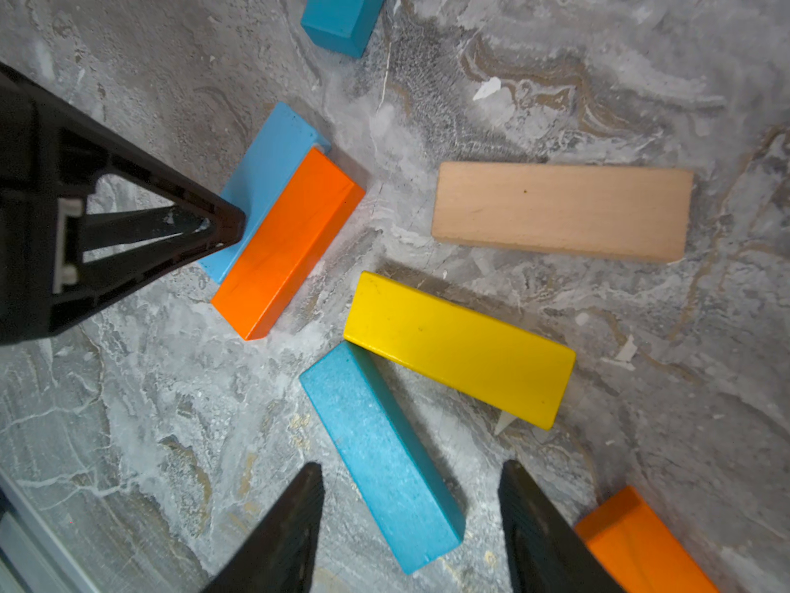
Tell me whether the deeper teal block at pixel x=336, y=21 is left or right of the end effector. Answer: Left.
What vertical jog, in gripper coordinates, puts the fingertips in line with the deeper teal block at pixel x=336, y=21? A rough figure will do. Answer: Up by 12 centimeters.
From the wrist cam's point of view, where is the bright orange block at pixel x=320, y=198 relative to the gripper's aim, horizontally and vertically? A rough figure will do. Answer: Left by 5 centimeters; up by 6 centimeters.
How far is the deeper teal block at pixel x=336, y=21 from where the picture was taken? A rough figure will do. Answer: About 15 centimeters.
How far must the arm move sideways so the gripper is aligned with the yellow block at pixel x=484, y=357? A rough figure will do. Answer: Right by 3 centimeters.
